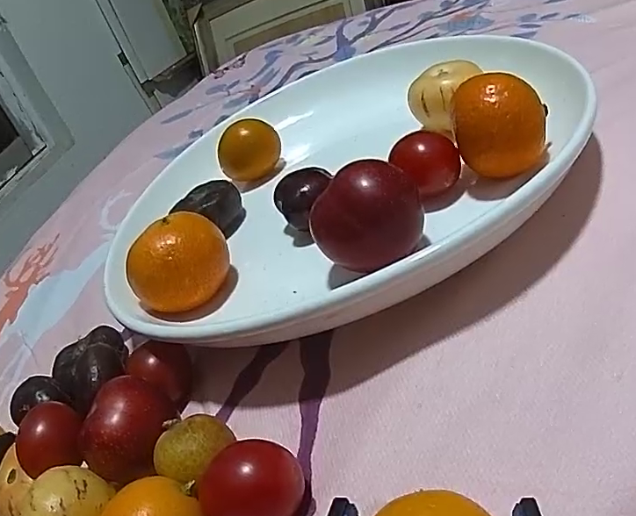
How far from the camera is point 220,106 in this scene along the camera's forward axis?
572mm

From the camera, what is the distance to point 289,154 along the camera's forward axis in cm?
34.3

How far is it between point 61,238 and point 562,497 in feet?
1.519

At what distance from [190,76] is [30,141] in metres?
0.572

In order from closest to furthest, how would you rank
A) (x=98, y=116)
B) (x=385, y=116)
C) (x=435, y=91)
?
(x=435, y=91) < (x=385, y=116) < (x=98, y=116)

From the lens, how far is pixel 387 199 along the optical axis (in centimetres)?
18.6

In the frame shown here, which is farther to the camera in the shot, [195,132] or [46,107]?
[46,107]

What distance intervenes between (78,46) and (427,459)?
1.623 meters

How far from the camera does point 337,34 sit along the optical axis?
625 mm

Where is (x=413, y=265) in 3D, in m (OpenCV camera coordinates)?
(0.028, 0.002, 0.159)

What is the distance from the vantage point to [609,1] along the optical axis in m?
0.412

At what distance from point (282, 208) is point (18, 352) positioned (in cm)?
23.3

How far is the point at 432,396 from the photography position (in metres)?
0.158

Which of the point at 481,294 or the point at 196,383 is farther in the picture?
the point at 196,383

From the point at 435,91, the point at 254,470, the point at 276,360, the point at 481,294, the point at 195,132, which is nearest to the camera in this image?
the point at 254,470

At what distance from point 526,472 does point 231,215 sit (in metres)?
0.208

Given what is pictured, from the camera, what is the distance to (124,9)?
149.5cm

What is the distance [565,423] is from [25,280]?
44.9 cm

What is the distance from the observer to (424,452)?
0.144 m

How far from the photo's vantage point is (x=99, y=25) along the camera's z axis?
144.0 centimetres

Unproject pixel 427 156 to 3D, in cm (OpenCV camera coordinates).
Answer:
(4.3, -4.2, 21.7)

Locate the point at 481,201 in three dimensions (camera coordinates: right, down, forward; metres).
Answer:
(0.066, -0.025, 0.216)

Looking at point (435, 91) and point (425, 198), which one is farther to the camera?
point (435, 91)
